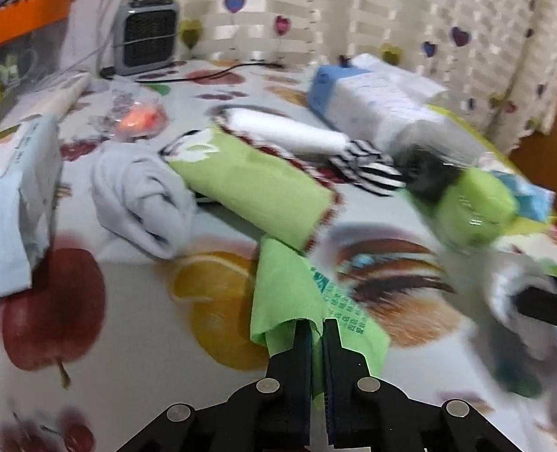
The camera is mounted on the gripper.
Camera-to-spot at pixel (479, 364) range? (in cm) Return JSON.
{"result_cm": 13}
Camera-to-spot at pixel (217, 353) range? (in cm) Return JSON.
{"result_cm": 13}
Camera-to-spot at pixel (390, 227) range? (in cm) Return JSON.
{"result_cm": 21}
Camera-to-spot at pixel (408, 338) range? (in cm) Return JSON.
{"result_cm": 14}
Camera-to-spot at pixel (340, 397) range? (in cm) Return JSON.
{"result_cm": 7}
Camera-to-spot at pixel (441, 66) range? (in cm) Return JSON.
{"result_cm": 66}
